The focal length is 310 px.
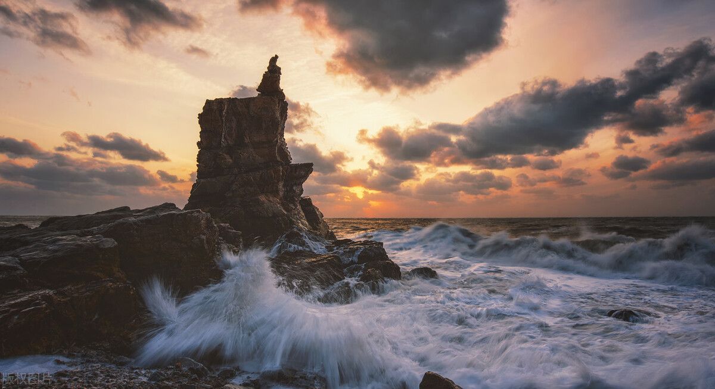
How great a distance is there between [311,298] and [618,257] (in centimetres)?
1598

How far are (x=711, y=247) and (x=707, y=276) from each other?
14.1 feet

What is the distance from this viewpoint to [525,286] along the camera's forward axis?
12.1 m

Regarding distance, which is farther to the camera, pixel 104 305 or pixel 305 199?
pixel 305 199

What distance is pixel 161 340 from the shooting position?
237 inches

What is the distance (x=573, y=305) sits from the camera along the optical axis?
9.88m

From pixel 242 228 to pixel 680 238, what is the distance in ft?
74.7

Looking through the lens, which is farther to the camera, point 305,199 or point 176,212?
point 305,199

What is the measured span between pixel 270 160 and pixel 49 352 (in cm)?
1371

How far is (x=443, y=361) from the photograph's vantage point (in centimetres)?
618

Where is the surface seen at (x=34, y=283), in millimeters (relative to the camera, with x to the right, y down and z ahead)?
(-6030, 1670, 5836)

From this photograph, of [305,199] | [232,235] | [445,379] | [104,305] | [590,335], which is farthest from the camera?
[305,199]

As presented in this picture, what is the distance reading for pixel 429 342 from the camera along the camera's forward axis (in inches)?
277

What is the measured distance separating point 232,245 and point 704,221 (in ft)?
253

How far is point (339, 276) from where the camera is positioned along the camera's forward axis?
37.9 ft

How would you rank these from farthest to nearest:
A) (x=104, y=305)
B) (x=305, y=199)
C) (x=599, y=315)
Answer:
(x=305, y=199)
(x=599, y=315)
(x=104, y=305)

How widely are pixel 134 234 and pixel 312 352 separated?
5344 millimetres

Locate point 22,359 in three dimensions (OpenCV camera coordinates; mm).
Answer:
(-5031, 2482, 4695)

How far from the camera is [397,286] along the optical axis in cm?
1160

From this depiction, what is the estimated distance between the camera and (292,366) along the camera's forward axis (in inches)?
222

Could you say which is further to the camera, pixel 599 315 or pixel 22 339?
pixel 599 315

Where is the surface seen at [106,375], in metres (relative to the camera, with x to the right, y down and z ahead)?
(-3.61, 2.60, 4.50)

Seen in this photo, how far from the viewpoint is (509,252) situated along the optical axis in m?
20.0
